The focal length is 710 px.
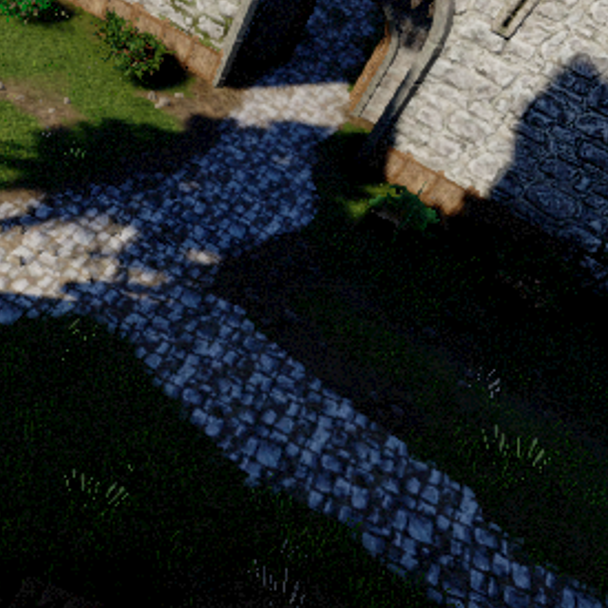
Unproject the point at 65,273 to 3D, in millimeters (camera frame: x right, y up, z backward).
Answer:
(-5056, 659, -14310)

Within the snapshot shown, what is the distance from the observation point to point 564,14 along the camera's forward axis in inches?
681

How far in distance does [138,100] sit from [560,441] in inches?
527

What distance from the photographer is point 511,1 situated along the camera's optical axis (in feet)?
56.7

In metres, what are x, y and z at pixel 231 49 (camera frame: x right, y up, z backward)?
(-2.17, 7.45, -19.92)

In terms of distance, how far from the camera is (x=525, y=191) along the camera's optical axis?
67.6ft

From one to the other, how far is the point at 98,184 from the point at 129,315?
3864 millimetres

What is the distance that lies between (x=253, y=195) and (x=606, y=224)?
9.69 metres

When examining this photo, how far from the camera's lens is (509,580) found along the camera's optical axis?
12.9 meters

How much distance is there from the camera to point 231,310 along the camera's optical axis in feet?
50.9

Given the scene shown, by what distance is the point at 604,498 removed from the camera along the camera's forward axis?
49.3ft

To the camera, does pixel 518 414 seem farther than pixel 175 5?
No

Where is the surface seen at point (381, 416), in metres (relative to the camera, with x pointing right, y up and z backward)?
(1.39, -2.13, -14.57)

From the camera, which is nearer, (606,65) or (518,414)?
(518,414)

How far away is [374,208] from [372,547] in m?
10.1

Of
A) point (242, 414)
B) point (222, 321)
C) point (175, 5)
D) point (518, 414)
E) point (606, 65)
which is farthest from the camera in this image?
point (175, 5)

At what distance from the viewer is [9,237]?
46.7 feet

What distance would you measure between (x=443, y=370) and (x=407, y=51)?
33.8 ft

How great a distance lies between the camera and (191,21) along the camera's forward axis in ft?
65.3

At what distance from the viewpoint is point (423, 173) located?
2093 centimetres

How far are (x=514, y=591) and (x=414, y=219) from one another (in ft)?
32.8

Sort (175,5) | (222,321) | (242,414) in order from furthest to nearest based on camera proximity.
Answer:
(175,5) > (222,321) > (242,414)
